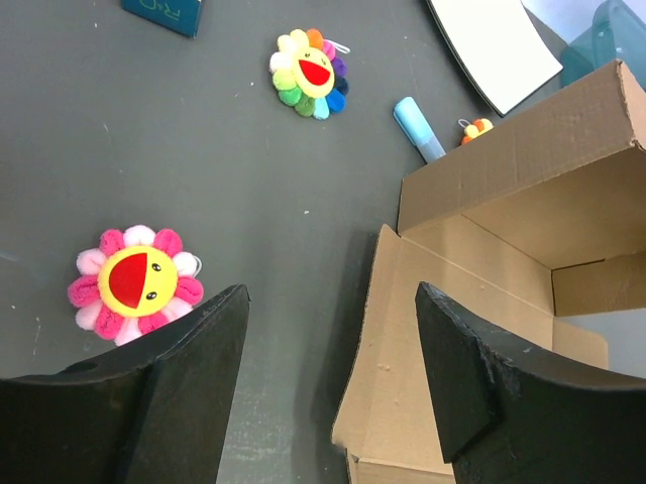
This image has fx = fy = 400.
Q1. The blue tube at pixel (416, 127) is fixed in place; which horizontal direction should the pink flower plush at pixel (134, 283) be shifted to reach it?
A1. Right.

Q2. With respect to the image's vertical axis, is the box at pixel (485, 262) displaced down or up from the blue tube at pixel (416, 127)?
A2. Down.

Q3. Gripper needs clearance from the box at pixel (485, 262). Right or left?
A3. Left.

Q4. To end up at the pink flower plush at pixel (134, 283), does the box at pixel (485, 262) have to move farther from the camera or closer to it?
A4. Closer.

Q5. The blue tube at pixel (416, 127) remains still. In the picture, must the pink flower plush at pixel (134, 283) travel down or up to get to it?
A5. Up.

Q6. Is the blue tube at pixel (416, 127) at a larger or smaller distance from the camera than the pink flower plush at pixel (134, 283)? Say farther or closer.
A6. Farther.

